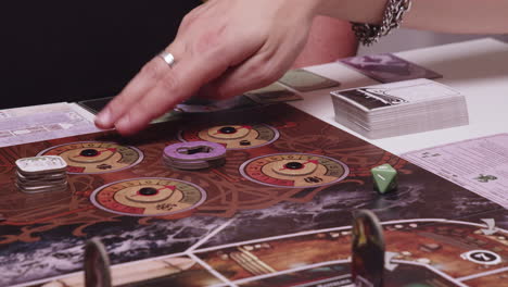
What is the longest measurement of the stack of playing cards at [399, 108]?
About 3.2 inches.
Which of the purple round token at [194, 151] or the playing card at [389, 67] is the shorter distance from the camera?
The purple round token.
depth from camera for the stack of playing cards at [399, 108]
About 27.5 inches.
